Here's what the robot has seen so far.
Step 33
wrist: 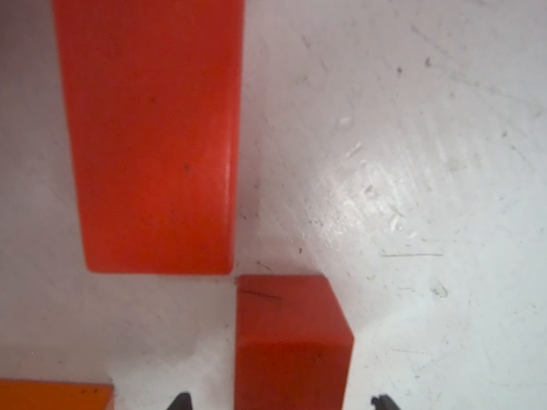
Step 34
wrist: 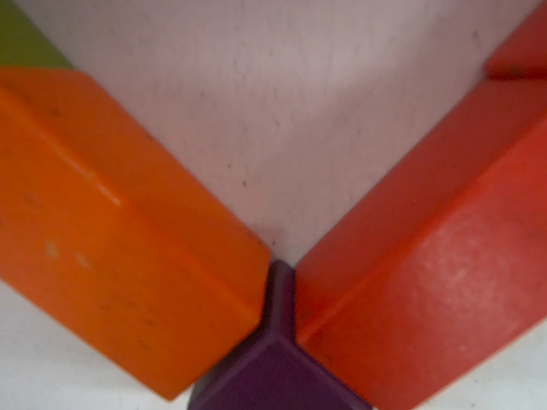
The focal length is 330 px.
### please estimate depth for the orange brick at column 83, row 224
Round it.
Approximately 6 cm

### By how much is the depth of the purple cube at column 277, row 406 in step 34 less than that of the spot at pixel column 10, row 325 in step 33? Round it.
4 cm

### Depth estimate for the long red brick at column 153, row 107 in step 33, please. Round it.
Approximately 6 cm

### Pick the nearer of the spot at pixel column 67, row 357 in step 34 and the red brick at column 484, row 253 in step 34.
The red brick at column 484, row 253 in step 34

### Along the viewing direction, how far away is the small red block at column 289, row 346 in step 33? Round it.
Approximately 8 cm

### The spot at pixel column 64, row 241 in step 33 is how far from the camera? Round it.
Approximately 9 cm

